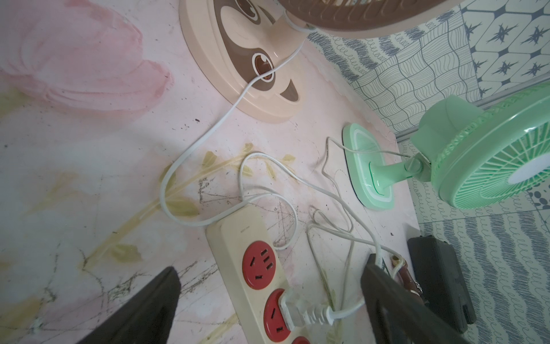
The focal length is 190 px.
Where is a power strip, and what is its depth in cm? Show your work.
Location: (237, 237)
Edge pixels: (229, 294), (283, 272)
Apparent size = sqrt((283 - 229)^2 + (294 - 272)^2) = 58 px
Real size: about 5.3 cm
Depth = focal length * real size / apparent size = 190 * 5.3 / 58 = 17.4 cm
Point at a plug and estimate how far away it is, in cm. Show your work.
Location: (300, 313)
Edge pixels: (280, 311), (323, 305)
Apparent size = sqrt((323 - 280)^2 + (311 - 305)^2) = 43 px
Real size: about 3.8 cm
Depth = focal length * real size / apparent size = 190 * 3.8 / 43 = 16.8 cm
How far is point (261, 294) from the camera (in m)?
0.167
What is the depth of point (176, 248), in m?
0.160
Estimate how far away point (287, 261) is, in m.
0.233
